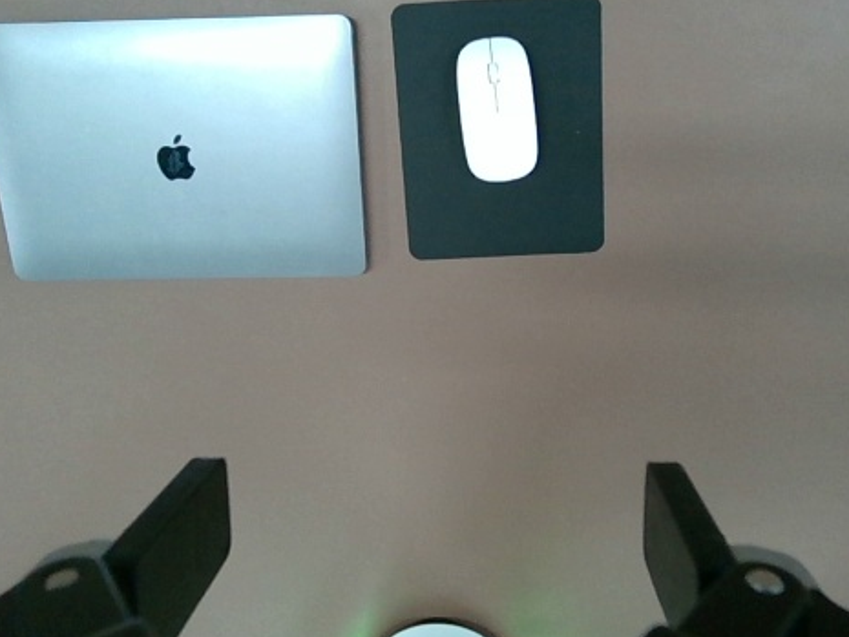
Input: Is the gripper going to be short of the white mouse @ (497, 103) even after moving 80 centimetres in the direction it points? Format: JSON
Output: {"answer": false}
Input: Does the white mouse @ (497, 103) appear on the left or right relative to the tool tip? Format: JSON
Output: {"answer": "right"}
